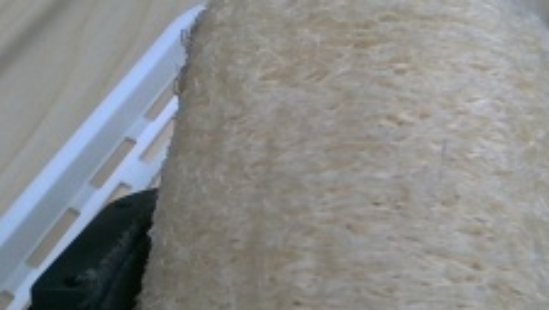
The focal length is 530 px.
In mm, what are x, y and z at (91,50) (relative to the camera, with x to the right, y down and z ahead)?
(-73, -42, 217)

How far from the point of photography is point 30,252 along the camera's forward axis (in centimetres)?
16.3

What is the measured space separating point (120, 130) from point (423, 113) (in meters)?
0.153

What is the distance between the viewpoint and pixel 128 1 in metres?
0.233

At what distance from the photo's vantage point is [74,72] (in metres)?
0.211

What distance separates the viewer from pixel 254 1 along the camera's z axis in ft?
0.194

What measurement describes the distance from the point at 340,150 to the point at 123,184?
0.142 meters

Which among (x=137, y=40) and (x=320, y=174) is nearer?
(x=320, y=174)

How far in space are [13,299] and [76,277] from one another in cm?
10.6

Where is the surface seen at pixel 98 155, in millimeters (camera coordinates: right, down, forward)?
(-59, 0, 180)

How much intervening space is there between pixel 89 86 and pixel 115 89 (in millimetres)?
25

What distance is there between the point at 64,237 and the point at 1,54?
0.091 m

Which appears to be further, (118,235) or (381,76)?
(118,235)

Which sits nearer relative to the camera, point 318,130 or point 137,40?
point 318,130

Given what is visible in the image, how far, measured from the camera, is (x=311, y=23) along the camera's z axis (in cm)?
5.5

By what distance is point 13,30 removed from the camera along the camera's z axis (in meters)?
0.222

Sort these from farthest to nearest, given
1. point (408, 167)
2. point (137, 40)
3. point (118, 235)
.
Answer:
point (137, 40) > point (118, 235) > point (408, 167)

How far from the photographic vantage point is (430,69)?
51mm

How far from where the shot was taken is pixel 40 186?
0.535ft

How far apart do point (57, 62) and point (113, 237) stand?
156mm

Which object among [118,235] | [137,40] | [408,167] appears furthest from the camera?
[137,40]

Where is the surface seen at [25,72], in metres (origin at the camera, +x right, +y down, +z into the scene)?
(-0.096, -0.032, 0.210)

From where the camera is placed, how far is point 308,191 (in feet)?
0.158
